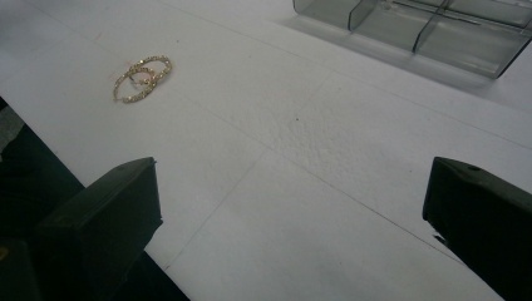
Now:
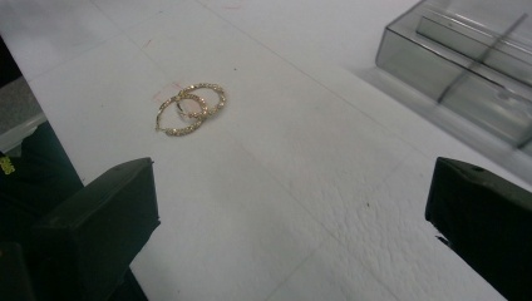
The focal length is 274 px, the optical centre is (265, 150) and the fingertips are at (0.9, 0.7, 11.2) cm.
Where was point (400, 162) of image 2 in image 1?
[322, 83]
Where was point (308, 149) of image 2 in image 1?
[244, 89]
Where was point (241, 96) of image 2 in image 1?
[185, 60]
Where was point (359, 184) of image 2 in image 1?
[289, 106]
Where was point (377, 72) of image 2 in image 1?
[299, 19]
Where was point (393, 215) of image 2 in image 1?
[318, 122]
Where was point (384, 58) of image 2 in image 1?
[303, 6]
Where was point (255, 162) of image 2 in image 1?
[201, 107]
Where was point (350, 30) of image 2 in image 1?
out of view
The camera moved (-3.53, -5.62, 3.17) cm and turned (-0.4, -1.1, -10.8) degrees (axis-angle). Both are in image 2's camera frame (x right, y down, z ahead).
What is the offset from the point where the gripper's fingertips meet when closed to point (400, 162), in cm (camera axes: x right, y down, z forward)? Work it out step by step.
Same point in image 1: (322, 83)
Lens distortion: small
Corrected for the turn = (322, 83) rotated by (0.4, 1.1, 10.8) degrees = (339, 93)
Shift in y = 93 - 162 = -69 px
Pixels from centre = 93 - 150 = -57 px
Depth = (focal length · move down - pixels from centre · move ahead) / shift = (274 · (-5.62) - (-57) · 3.17) / (-69) = (-1539.88 - (-180.69)) / (-69) = -1359.19 / (-69) = 19.7 cm
Right of the camera = (x - centre x) · depth / focal length = (400 - 265) · 19.7 / 274 = 9.7 cm
Down from the camera = (y - centre y) · depth / focal length = (162 - 150) · 19.7 / 274 = 0.9 cm
From the fingertips = (right, down, depth) - fingertips = (9.7, 0.9, 19.7) - (0.9, 0.7, 11.2) = (8.8, 0.2, 8.5) cm
Would closing now pinch that exact spot? no
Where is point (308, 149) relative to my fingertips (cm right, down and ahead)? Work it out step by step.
Same point in image 1: (244, 89)
Lens distortion: small
Corrected for the turn = (244, 89) rotated by (0.4, 1.1, 10.8) degrees = (261, 85)
Shift in y = 85 - 149 = -64 px
Pixels from centre = 85 - 150 = -65 px
Depth = (focal length · move down - pixels from centre · move ahead) / shift = (274 · (-5.62) - (-65) · 3.17) / (-64) = (-1539.88 - (-206.05)) / (-64) = -1333.83 / (-64) = 20.8 cm
Right of the camera = (x - centre x) · depth / focal length = (308 - 265) · 20.8 / 274 = 3.3 cm
Down from the camera = (y - centre y) · depth / focal length = (149 - 150) · 20.8 / 274 = -0.1 cm
From the fingertips = (right, down, depth) - fingertips = (3.3, -0.1, 20.8) - (0.9, 0.7, 11.2) = (2.4, -0.8, 9.6) cm
Would closing now pinch that exact spot? no
